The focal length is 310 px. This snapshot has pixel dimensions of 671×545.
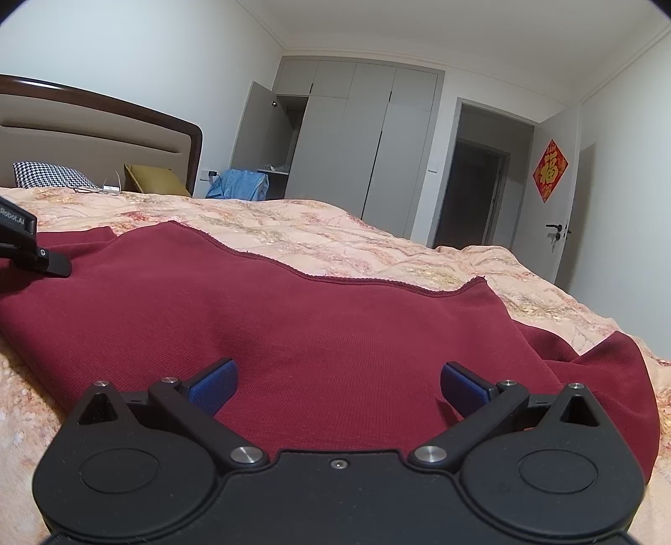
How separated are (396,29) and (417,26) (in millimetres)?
240

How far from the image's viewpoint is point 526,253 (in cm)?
234.3

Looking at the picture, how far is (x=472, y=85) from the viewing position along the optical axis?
2424 mm

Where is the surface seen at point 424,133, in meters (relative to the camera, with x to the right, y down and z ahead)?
(0.813, -1.480, 2.654)

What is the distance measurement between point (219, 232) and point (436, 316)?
432 mm

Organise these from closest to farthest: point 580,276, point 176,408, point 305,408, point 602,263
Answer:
point 176,408 → point 305,408 → point 602,263 → point 580,276

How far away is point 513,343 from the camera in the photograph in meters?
0.191

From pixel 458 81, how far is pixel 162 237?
3.262m

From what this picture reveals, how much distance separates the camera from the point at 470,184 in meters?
4.005

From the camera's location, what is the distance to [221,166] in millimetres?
2670

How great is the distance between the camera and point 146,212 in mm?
636

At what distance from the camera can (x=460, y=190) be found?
13.234 feet

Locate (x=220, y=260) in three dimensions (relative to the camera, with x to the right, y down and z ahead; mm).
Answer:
(-119, -29, 300)

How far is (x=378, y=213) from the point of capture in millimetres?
2895

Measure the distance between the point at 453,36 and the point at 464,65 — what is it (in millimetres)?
367

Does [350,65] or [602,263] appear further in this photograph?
[350,65]

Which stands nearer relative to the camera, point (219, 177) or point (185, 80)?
point (185, 80)

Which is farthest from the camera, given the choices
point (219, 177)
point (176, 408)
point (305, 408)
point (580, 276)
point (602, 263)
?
point (219, 177)

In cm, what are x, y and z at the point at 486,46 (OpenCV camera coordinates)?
(138.7, -228.5, 204.7)

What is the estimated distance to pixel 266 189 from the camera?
276.3cm

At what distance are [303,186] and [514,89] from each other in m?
2.431

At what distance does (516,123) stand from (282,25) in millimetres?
2709

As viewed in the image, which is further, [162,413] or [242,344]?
[242,344]
